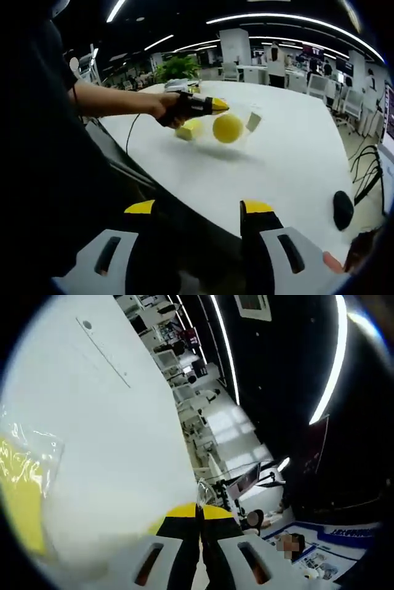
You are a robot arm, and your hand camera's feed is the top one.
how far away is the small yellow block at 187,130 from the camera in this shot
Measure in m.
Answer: approximately 0.434 meters
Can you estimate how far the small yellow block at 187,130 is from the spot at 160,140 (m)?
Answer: approximately 0.120 meters
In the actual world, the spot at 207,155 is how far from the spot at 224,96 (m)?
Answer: approximately 0.575 meters
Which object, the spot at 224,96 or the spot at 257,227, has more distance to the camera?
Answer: the spot at 224,96
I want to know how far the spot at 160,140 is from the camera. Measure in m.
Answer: approximately 0.481 meters
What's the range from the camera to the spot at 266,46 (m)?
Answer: approximately 3.949 meters
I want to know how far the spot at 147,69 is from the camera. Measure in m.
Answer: approximately 4.618 meters
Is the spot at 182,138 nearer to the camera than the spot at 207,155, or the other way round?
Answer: the spot at 207,155
